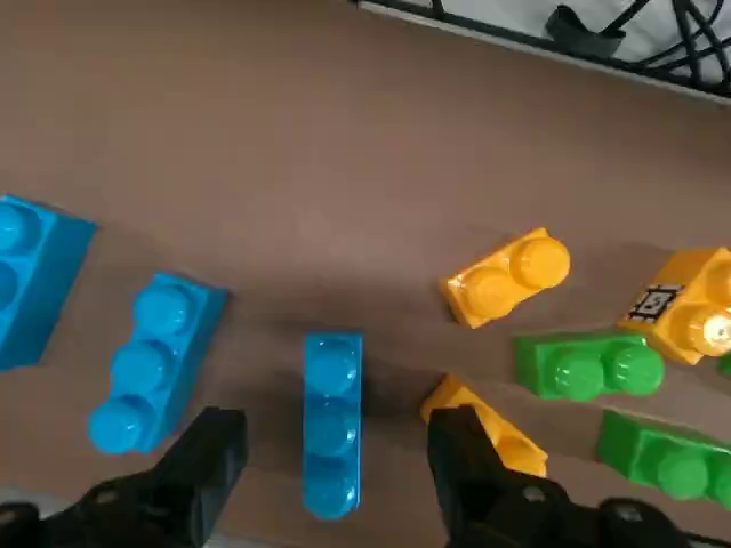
lens-to-green block near [588, 368] distance: 22.5 centimetres
the yellow block near [508, 277] camera depth: 22.5 centimetres
the surface at [231, 377]/the blue block near [332, 426] closer to camera: the blue block near [332, 426]
camera depth of the surface at [34, 246]: 23.4 centimetres
dist the yellow block near [508, 277] to the surface at [231, 377]: 17.6 centimetres
